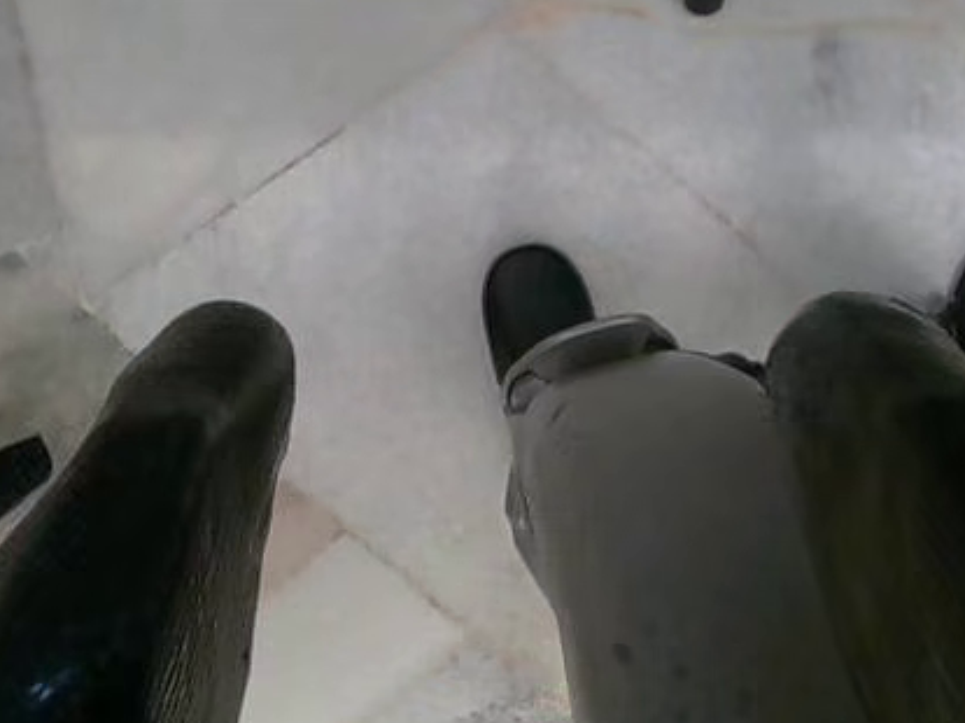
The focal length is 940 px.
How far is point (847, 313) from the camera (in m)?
0.095
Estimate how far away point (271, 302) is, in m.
0.604
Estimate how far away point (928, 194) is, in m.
0.576
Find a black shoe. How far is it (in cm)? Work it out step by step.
Location: (539, 299)
Opposite edges: (486, 328), (575, 268)
Size in pixels = √((575 − 486)² + (328 − 268)²) = 107 px
Real size ≈ 6.6 cm
Depth = focal length × real size / size in pixels = 940 × 6.6 / 107 = 58.0 cm
